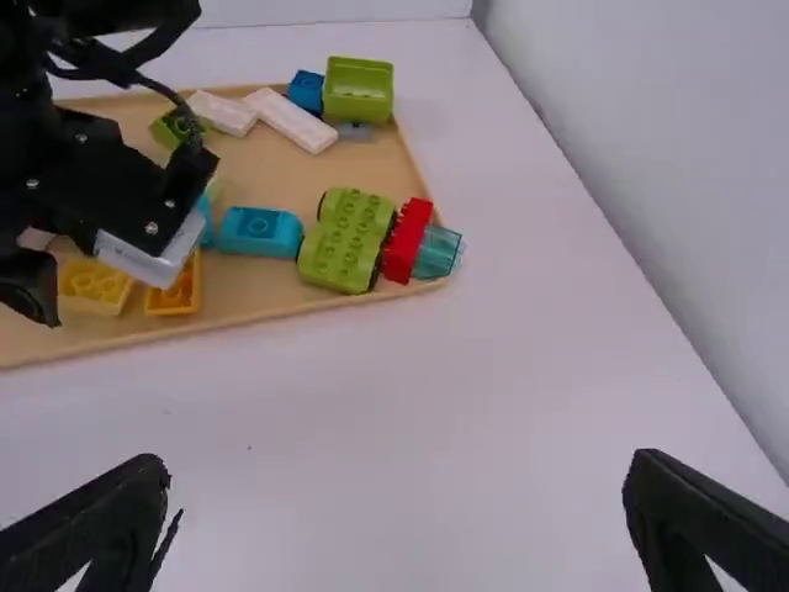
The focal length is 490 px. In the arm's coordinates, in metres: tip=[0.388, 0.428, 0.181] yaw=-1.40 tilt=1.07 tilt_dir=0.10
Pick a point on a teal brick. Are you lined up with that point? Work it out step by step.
Teal brick: at (259, 232)
Going straight down, the gripper lands at: (351, 583)
Gap right in the image ≈ -0.082 m
Gap up in the image ≈ 0.229 m
Image right, in the arm's axes = (cos(yaw), sin(yaw)) = (cos(-1.40), sin(-1.40)) = (0.170, -0.985)
Image up, in the arm's axes = (-sin(yaw), cos(yaw)) = (0.985, 0.170)
Move = gap right × image right + gap up × image up = -0.082 × (0.170, -0.985) + 0.229 × (0.985, 0.170) = (0.212, 0.120) m
Target = tip + move = (0.388, 0.428) + (0.212, 0.120) = (0.600, 0.548) m
Length of the move = √(0.212² + 0.120²) = 0.244 m
Lined up (within 0.02 m)? 0.244 ≥ 0.02, so no
